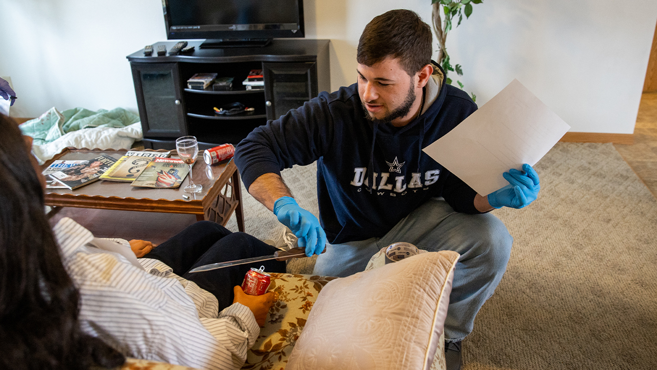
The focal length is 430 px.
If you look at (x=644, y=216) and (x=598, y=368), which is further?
(x=644, y=216)

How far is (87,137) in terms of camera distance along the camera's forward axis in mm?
2729

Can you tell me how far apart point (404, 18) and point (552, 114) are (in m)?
0.44

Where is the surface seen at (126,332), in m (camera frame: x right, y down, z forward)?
(-0.29, 0.21, 0.63)

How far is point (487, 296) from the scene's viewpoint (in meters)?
1.23

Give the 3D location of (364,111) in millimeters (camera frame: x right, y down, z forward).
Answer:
(105, -215, 1273)

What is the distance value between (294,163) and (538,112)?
27.1 inches

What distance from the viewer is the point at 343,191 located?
1.35 metres

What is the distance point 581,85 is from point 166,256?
2688 mm

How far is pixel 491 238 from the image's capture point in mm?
1177

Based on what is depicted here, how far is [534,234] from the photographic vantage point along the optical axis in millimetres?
1950

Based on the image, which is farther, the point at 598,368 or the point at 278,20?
the point at 278,20

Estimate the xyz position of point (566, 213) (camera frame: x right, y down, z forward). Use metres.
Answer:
(1.16, 0.14, 2.11)

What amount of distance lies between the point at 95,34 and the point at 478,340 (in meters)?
3.06

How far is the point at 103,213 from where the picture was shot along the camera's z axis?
1.81 meters

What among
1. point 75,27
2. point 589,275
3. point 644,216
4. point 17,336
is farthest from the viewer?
point 75,27

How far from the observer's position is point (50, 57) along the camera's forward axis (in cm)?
311

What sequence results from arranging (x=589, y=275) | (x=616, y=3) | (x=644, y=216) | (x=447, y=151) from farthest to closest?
(x=616, y=3)
(x=644, y=216)
(x=589, y=275)
(x=447, y=151)

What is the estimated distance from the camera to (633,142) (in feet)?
9.29

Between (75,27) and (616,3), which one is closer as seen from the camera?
(616,3)

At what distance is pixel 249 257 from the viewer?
124cm

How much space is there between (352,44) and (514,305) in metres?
1.95

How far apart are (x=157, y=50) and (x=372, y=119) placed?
1.97 m
